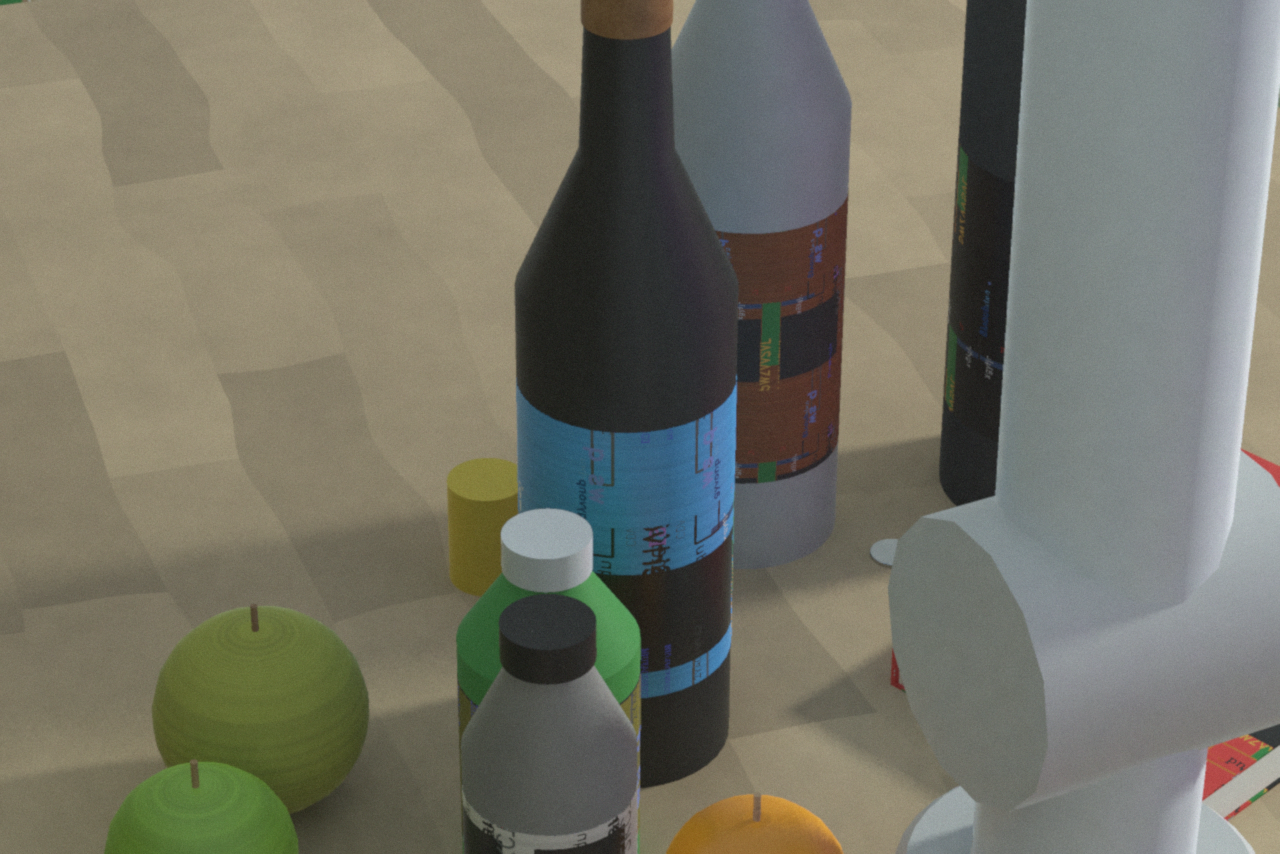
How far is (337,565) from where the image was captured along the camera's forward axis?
1333 mm

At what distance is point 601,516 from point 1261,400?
40.4cm

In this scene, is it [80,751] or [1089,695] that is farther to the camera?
[80,751]

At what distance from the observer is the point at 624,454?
1138mm

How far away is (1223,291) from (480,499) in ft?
1.31

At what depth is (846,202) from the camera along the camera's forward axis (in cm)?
127.9

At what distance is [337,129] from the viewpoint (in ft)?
5.44

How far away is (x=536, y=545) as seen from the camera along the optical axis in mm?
1102

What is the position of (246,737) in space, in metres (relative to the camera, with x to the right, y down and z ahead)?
(-0.134, 0.106, 1.155)

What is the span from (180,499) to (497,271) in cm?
22.7

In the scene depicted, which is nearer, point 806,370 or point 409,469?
point 806,370

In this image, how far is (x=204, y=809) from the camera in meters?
1.11

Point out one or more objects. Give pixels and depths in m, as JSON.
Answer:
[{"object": "bottle", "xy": [549, 742], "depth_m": 1.036}]

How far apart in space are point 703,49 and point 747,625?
224 millimetres

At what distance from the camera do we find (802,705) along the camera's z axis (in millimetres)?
1255

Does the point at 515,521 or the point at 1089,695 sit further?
the point at 515,521

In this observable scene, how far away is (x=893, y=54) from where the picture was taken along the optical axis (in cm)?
173.2

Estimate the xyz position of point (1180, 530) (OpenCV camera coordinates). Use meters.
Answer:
(0.161, 0.031, 1.010)
